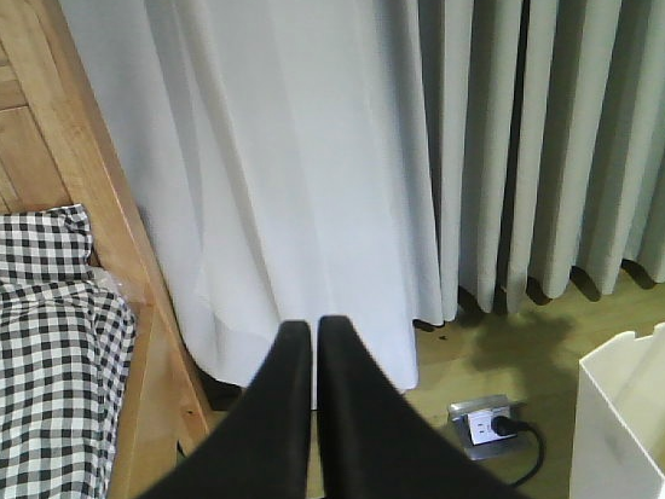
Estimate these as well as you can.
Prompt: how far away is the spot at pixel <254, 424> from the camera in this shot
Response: It's about 0.081 meters away.

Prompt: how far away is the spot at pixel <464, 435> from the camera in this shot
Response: It's about 1.171 meters away.

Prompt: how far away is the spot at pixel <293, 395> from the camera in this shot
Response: It's about 0.089 meters away.

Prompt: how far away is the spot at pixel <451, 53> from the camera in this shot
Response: It's about 0.969 meters away.

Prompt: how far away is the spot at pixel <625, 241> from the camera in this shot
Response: It's about 1.295 meters away.

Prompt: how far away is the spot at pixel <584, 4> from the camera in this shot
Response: It's about 0.981 meters away.

